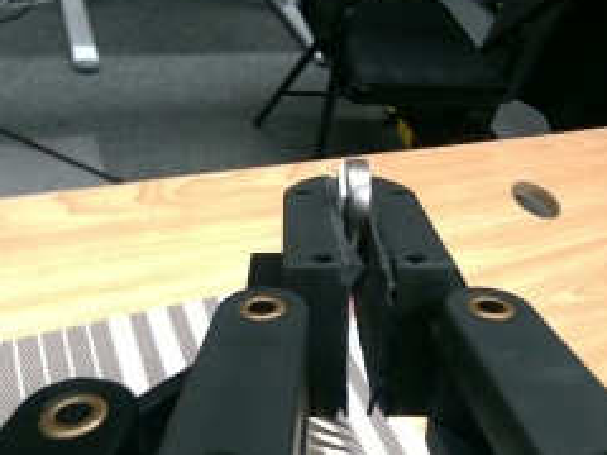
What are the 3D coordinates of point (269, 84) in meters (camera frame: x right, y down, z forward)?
(-0.109, -0.462, 1.796)

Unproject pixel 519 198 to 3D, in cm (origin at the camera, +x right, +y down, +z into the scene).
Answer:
(20.3, -2.7, 51.2)

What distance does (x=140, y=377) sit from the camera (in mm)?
303

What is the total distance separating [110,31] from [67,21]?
0.132 m

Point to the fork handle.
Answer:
(355, 183)

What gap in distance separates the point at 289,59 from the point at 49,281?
172.8 centimetres

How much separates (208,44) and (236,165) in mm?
623

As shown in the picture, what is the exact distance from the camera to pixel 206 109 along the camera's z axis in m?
1.625

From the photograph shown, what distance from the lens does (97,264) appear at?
349 millimetres

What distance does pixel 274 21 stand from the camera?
6.898 ft

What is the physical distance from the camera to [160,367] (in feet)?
1.017

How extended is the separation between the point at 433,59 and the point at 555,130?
0.564m

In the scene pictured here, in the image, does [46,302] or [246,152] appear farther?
[246,152]

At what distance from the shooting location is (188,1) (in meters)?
2.057

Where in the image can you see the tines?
(327,443)

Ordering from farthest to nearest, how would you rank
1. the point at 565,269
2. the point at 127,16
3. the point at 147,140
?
the point at 127,16 > the point at 147,140 > the point at 565,269

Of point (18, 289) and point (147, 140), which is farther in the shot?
point (147, 140)

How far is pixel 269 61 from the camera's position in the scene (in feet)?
6.219

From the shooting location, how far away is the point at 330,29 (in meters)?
1.076
